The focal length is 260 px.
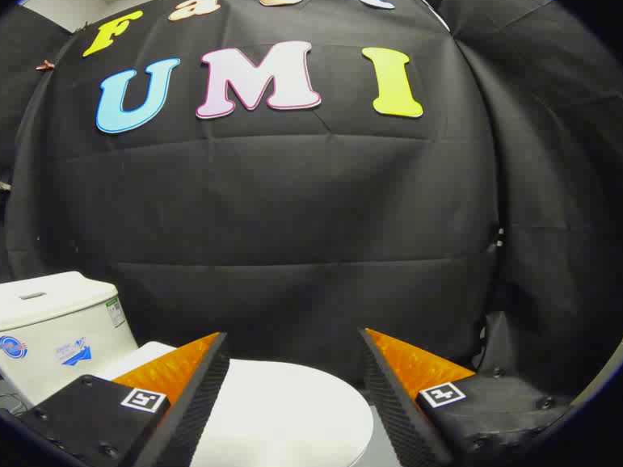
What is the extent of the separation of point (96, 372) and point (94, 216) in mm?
575

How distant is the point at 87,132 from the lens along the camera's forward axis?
0.61m

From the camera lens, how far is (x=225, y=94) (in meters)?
0.65

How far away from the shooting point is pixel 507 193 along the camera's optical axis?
65.7cm

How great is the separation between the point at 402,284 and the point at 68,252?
1.09 meters

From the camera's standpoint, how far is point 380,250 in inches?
27.26

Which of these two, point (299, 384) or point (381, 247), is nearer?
point (299, 384)

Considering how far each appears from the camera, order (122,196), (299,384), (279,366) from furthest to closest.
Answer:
(122,196) > (279,366) > (299,384)

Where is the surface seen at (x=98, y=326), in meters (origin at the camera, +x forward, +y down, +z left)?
(0.330, 0.198, 0.373)

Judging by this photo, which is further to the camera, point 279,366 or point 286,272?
point 286,272

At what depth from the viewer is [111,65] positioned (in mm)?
599

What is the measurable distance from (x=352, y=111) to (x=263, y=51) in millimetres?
381

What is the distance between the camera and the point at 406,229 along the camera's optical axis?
69.4 cm

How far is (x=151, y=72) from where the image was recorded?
2.039ft

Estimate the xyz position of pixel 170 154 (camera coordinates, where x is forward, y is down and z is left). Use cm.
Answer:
(64.4, -25.5, 39.6)

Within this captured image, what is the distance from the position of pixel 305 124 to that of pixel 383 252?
1.484ft

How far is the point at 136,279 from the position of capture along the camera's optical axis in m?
0.65
